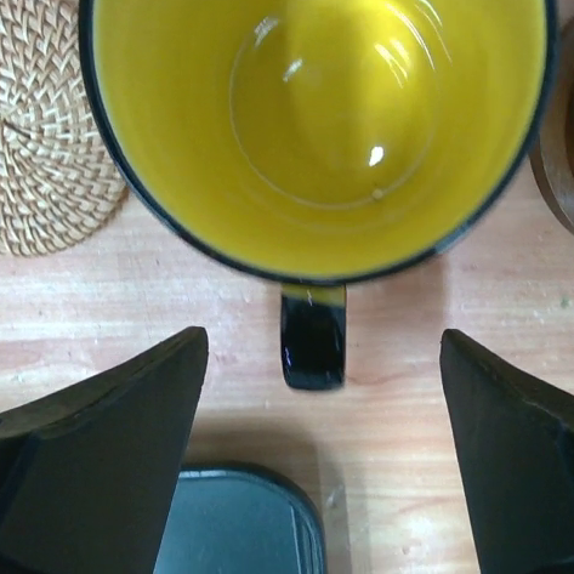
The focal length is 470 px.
The straight-line distance between the gripper tips and the yellow cup located at (323, 126) is 7.8 centimeters.
